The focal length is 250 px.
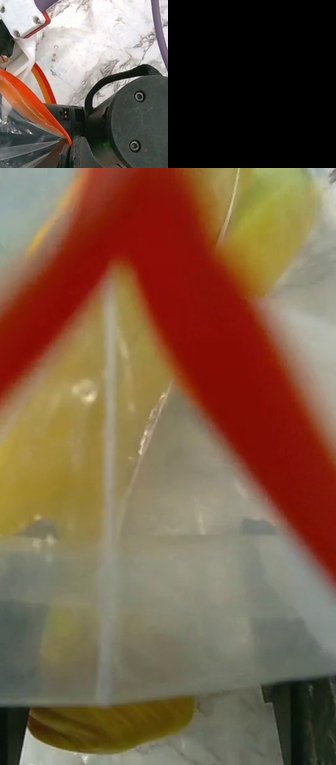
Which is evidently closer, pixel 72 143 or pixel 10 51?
pixel 72 143

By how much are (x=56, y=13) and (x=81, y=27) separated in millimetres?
41

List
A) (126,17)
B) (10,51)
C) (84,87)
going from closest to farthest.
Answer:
(10,51), (84,87), (126,17)

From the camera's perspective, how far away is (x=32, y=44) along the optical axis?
14.9 centimetres

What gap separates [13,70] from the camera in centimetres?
15.3

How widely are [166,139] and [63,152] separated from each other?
5.9cm

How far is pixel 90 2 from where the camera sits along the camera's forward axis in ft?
1.289

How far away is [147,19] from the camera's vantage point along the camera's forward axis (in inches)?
17.39

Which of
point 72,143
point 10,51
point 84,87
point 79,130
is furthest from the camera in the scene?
point 84,87

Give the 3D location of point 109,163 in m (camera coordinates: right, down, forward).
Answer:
(0.015, 0.048, 0.147)

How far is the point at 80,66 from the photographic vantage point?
36.0 cm

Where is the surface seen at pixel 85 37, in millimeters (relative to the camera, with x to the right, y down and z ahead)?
(2, -67, 375)

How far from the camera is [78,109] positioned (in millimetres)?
210

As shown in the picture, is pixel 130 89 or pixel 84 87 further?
pixel 84 87

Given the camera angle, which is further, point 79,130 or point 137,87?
point 79,130

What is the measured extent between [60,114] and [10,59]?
0.067 metres

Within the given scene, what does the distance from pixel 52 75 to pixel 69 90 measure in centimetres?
3.1

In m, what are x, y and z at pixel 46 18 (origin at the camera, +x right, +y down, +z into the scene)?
(-0.019, -0.033, 0.132)

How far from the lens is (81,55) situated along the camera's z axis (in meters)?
0.365

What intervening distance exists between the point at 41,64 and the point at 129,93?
214mm

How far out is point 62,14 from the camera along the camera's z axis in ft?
1.195

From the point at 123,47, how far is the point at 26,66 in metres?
0.274

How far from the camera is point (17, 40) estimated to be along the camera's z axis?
0.469 feet
